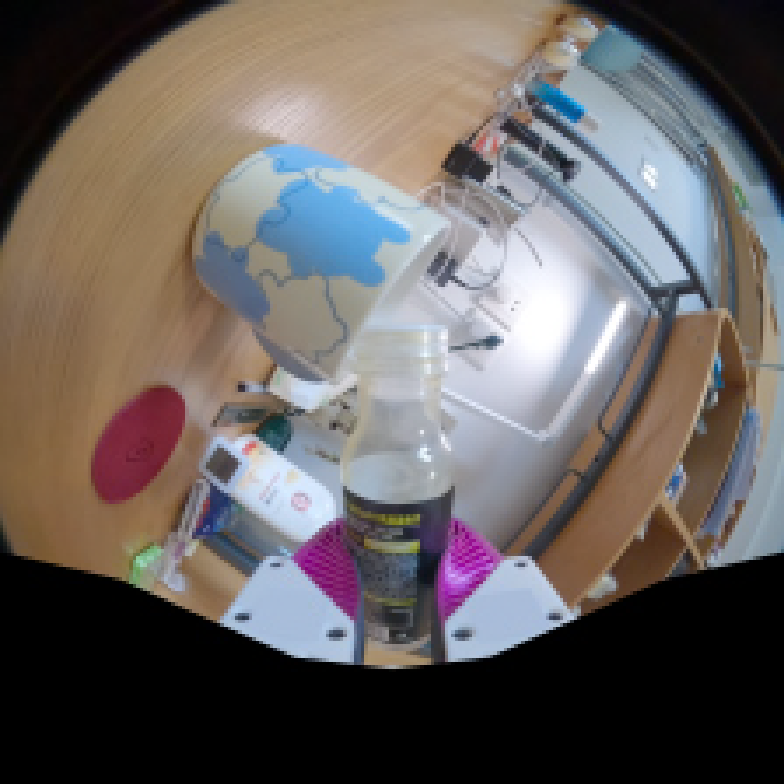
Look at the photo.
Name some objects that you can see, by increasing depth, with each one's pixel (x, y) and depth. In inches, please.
blue and white mug: [306, 246], 3.2 in
black power adapter: [463, 159], 11.5 in
green plastic object: [274, 432], 16.0 in

